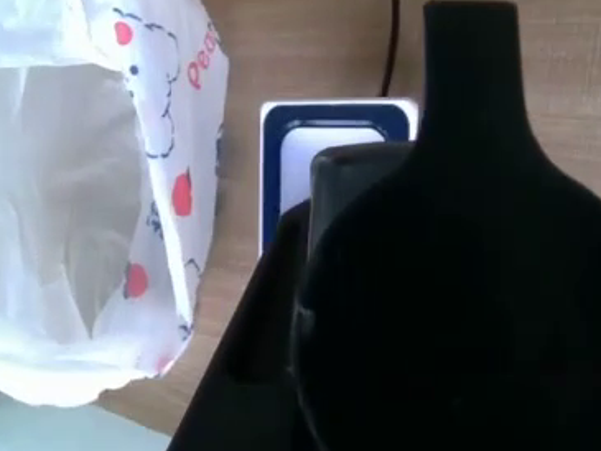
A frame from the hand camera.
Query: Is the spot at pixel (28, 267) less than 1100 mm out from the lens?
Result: yep
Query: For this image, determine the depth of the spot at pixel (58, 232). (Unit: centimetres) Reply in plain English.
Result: Looking through the camera, the spot at pixel (58, 232) is about 48.7 cm away.
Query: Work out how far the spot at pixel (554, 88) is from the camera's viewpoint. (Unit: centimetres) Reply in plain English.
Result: Relative to the camera, the spot at pixel (554, 88) sits at a depth of 27.5 cm.
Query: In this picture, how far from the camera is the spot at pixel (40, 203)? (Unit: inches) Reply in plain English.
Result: The spot at pixel (40, 203) appears at a camera distance of 19.1 in.
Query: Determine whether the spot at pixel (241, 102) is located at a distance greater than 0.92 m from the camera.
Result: nope
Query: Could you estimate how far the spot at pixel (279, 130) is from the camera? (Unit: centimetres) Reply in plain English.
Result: Measured from the camera, the spot at pixel (279, 130) is 29.0 cm away.
